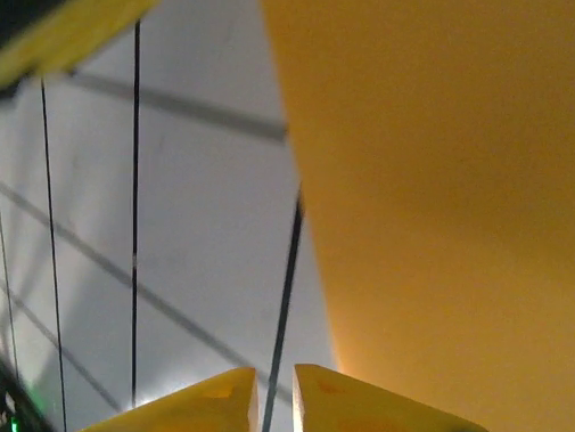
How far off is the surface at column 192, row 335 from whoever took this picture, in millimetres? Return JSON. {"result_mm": 211}
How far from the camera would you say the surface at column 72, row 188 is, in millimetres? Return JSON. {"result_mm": 263}
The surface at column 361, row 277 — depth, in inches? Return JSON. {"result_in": 5.7}
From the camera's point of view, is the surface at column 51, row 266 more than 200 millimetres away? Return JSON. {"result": true}
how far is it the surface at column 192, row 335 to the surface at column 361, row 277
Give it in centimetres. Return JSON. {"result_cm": 10.2}
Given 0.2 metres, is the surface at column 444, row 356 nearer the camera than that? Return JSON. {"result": true}
